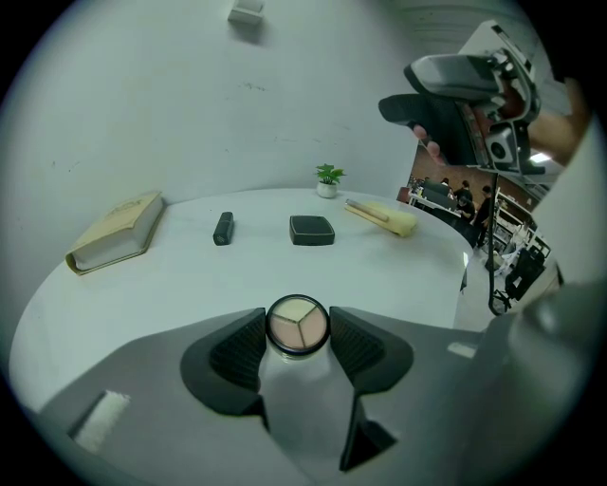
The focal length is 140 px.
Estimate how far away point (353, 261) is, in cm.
19.0
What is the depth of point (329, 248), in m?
0.21
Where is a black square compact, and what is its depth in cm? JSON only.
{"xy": [312, 230], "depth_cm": 21.1}
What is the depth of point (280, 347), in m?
0.10
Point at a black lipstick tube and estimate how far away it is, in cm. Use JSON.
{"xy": [223, 228], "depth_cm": 19.4}
